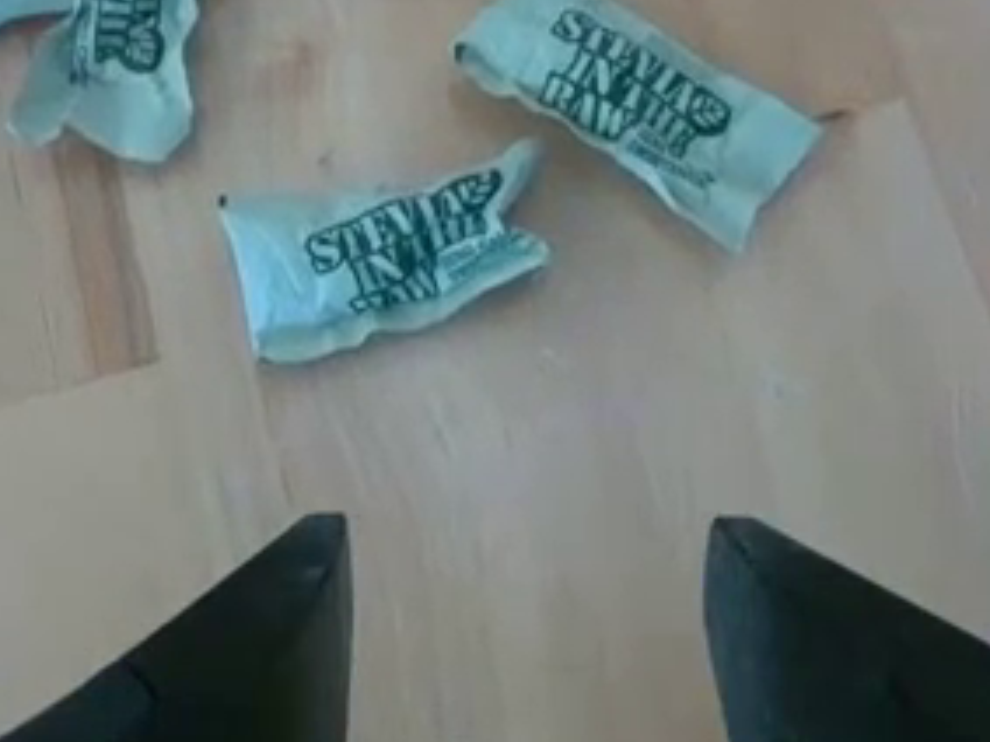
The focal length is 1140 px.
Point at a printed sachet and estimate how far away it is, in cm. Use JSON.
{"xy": [383, 253], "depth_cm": 17.3}
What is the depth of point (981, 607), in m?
0.17
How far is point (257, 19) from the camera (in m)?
0.19
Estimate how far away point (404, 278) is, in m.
0.17
